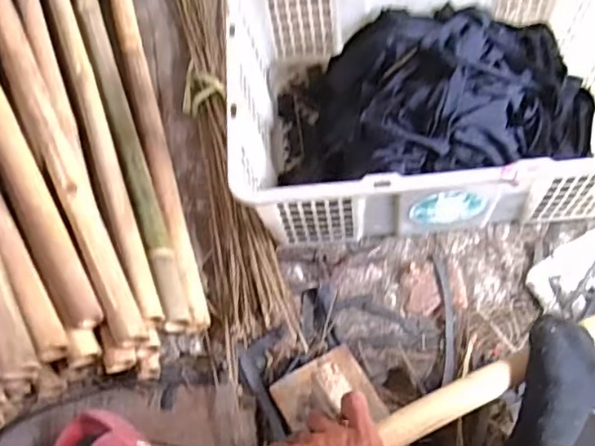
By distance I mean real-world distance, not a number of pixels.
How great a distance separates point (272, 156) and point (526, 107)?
13.16 inches

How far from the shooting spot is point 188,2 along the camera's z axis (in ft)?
3.218

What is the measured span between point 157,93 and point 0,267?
1.217 ft

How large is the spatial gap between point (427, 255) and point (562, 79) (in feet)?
0.937

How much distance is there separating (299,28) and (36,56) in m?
0.332

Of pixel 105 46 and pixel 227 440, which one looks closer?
pixel 227 440

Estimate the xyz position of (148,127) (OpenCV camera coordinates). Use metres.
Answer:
(-0.190, -0.124, 0.855)

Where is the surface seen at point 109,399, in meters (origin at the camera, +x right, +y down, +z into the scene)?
(-0.208, 0.205, 0.724)

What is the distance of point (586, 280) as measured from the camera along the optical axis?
27.42 inches

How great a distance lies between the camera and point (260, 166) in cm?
74.9

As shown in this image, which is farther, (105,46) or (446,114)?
(105,46)

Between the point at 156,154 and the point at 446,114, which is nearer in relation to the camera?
the point at 446,114

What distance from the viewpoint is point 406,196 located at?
2.185ft

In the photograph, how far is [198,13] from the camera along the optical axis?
962 millimetres

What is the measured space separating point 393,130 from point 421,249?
0.554 feet

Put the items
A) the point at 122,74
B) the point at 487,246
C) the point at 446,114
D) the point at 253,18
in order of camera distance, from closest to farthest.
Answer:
the point at 446,114 → the point at 487,246 → the point at 253,18 → the point at 122,74

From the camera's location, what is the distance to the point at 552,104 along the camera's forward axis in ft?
2.364

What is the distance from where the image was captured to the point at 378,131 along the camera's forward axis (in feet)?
2.203

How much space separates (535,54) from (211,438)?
2.021ft

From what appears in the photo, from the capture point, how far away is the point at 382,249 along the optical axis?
0.763 metres

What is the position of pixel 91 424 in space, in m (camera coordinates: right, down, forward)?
(-0.220, 0.224, 0.695)

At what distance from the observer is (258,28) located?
32.92 inches

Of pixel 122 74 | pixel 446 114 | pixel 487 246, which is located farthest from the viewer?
pixel 122 74
